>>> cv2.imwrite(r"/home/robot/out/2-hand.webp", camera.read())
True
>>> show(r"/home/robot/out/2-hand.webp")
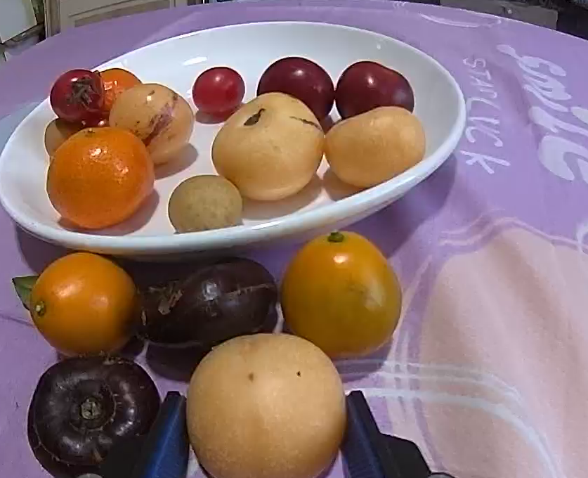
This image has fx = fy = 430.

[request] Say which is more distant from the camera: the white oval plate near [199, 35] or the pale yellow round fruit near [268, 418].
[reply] the white oval plate
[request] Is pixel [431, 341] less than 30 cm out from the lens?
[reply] yes
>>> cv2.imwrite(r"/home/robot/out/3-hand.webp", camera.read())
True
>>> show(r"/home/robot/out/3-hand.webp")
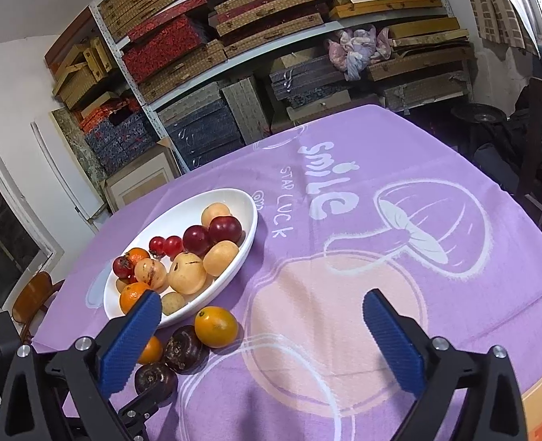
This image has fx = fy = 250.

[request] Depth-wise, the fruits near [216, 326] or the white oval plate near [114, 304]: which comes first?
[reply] the fruits
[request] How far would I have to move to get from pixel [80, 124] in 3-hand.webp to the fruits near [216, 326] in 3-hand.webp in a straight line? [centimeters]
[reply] 189.5 cm
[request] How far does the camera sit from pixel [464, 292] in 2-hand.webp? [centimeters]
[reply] 15.6 cm
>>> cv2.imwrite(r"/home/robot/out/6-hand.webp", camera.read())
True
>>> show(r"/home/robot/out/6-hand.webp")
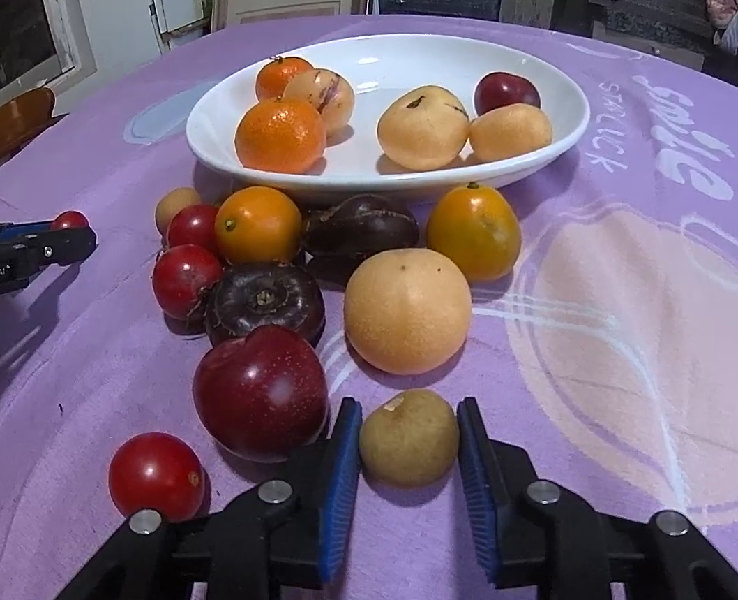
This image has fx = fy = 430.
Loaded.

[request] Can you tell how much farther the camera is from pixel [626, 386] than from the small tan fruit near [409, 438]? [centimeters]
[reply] 2.1 cm
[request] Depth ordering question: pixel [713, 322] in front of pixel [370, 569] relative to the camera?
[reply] no
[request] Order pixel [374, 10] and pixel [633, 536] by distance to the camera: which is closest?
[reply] pixel [633, 536]
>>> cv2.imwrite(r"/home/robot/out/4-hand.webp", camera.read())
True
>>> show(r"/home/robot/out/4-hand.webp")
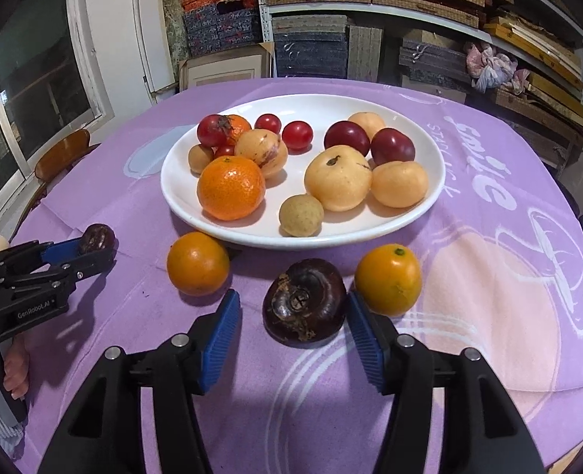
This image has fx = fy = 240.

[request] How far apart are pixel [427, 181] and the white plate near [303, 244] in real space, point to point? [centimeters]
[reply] 9.8 cm
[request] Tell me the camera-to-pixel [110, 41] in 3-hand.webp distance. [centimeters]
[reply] 91.4 cm
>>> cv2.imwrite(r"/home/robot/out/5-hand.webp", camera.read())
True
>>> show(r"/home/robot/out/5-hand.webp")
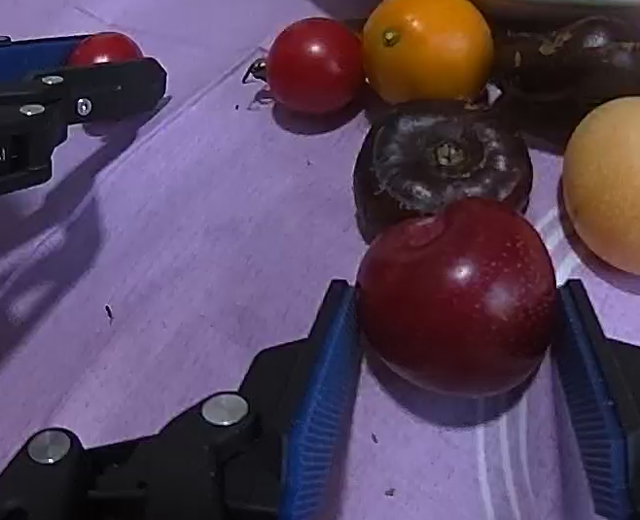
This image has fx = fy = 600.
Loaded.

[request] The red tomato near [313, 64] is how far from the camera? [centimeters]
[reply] 16.9 cm
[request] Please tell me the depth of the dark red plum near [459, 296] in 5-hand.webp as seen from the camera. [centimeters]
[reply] 10.3 cm
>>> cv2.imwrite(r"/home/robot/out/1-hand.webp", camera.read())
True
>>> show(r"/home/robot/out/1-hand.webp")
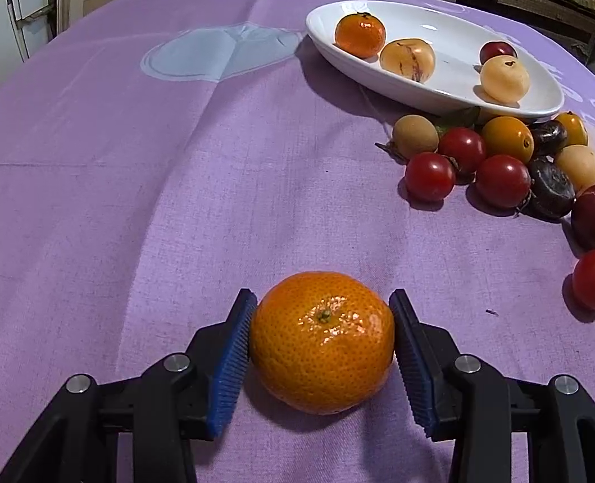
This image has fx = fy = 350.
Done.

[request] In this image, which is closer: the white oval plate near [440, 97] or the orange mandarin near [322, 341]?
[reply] the orange mandarin
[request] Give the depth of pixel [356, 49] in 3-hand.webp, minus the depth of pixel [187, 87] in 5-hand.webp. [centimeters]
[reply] 71.0 cm
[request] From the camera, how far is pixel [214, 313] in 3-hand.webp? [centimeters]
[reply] 19.6 cm
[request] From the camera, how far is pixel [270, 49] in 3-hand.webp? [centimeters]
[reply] 102.4 cm
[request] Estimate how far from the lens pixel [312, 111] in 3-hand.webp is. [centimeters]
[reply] 119.3 cm
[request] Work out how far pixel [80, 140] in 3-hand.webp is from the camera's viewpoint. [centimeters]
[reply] 130.6 cm
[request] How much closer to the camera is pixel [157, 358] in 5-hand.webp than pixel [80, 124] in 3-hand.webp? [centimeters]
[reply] 112.6 cm
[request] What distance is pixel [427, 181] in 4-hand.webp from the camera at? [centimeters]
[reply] 14.0 cm
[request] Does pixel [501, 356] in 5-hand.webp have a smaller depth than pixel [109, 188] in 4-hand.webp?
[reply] yes
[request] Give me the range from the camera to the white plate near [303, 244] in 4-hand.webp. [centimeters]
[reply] 11.8 cm
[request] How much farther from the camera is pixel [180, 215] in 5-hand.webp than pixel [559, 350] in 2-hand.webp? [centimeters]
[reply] 4.7 cm
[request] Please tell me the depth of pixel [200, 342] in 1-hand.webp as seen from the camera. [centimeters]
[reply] 8.8 cm
